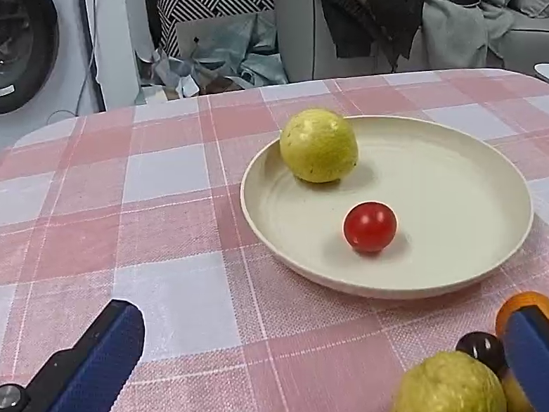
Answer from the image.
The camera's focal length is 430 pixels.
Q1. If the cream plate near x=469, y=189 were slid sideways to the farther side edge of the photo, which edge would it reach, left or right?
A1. left

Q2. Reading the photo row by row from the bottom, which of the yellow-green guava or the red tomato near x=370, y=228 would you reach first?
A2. the red tomato

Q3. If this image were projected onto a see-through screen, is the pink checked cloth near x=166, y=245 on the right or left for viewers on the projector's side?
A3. left

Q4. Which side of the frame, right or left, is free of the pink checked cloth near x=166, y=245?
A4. right

